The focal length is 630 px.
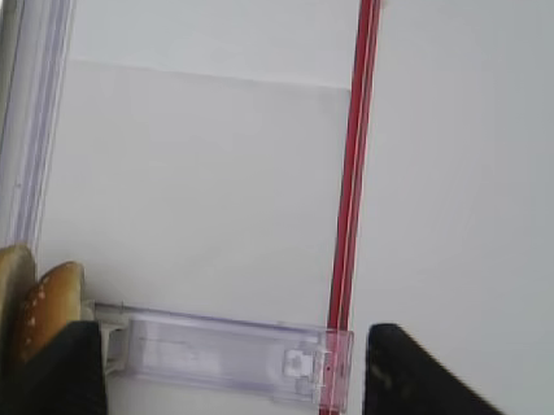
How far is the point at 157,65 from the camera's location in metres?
0.331

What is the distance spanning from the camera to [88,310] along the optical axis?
277 millimetres

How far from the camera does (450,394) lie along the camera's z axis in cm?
9.0

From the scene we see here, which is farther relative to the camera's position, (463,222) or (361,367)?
(463,222)

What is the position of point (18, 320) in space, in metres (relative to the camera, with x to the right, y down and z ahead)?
(-0.103, 0.045, 0.248)

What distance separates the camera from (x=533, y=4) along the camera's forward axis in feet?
1.127

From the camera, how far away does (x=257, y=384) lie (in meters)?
0.317

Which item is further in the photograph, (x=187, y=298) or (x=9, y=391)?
(x=187, y=298)

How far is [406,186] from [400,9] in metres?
0.094

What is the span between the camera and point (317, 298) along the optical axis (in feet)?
1.058

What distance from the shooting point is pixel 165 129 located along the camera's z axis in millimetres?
327

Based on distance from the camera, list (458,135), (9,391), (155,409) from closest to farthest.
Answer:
1. (9,391)
2. (155,409)
3. (458,135)

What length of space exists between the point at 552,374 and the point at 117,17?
28.6 centimetres

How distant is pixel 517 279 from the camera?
12.93 inches

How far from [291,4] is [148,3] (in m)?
0.076

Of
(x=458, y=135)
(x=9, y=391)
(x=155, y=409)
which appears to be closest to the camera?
(x=9, y=391)

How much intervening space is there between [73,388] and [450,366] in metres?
0.265

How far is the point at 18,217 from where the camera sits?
0.318 m

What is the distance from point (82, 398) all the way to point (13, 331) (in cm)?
17.7

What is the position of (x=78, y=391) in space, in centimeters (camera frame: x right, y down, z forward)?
(-2.8, 2.6, 8.9)

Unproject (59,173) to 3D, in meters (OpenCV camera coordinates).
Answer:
(-0.113, -0.018, 0.322)

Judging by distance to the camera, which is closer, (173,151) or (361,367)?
(361,367)

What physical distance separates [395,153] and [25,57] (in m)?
0.200
